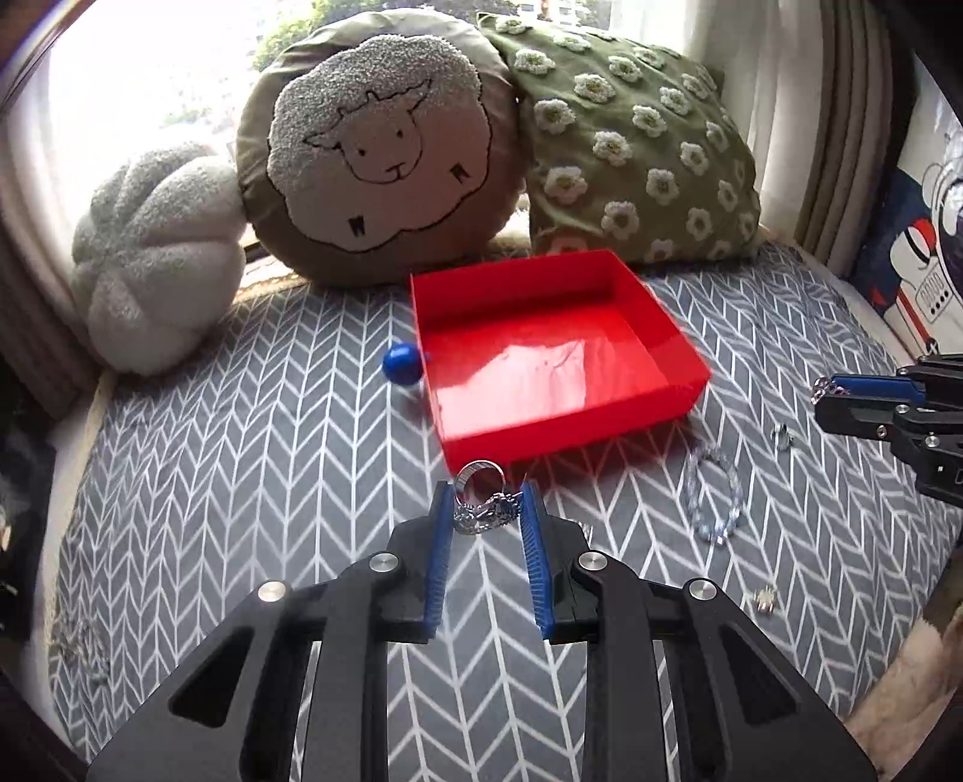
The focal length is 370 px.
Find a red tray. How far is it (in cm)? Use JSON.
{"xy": [662, 337], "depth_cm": 28.7}
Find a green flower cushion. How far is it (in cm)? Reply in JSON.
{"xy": [638, 139], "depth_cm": 31.8}
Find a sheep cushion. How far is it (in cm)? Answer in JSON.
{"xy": [380, 145], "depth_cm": 29.5}
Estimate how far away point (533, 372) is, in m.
0.313
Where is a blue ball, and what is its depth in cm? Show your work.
Pixel: (402, 363)
Endpoints: (402, 342), (402, 387)
Size in the image = 387 - 342 = 45 px
Actual size ≈ 3.4 cm
Distance = focal length · actual size / size in the image = 370 · 3.4 / 45 = 28.0 cm
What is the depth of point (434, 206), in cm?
35.5
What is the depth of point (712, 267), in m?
0.412
